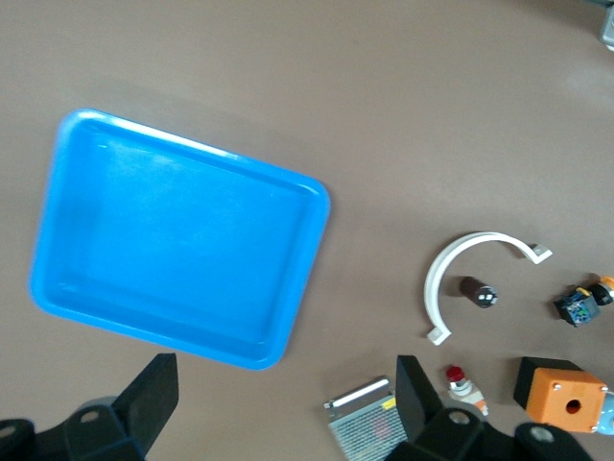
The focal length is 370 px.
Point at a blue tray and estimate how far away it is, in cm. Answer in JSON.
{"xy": [177, 242], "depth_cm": 48.9}
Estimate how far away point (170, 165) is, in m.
0.472
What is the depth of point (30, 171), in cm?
46.8
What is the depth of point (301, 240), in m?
0.479
